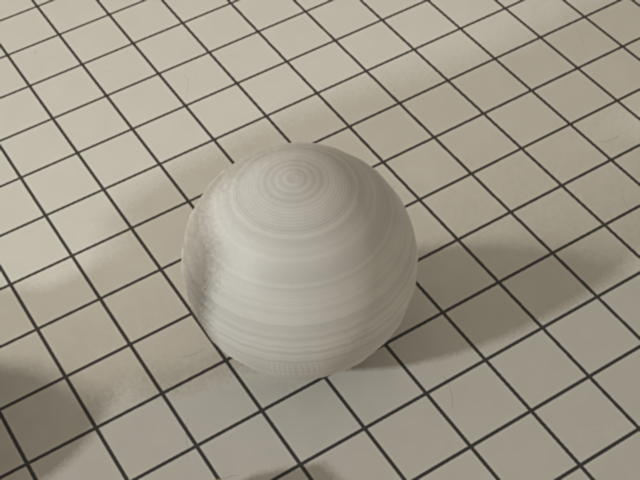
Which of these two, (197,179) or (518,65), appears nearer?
(197,179)

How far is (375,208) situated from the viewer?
32.1cm

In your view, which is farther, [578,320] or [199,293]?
[578,320]

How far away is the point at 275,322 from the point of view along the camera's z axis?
1.030 ft

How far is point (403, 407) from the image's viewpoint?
34.8 centimetres

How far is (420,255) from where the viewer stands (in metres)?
0.386

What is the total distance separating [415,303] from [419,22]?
0.137 m

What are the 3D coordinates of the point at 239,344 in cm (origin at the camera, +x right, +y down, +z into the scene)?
(-2.2, 2.8, 32.4)

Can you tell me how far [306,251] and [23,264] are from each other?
0.403ft

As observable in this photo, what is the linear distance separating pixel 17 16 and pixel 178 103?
0.284 feet

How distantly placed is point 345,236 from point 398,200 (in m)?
0.028

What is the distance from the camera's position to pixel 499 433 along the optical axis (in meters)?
0.341

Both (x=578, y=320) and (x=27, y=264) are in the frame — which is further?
(x=27, y=264)

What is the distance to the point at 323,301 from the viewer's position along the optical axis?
1.023 ft

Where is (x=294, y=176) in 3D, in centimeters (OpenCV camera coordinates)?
(-0.7, -1.7, 31.8)

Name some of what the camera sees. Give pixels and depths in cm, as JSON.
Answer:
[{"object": "ball", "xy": [299, 260], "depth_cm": 31.0}]

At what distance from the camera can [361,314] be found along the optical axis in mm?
318

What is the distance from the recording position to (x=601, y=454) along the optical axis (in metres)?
0.336
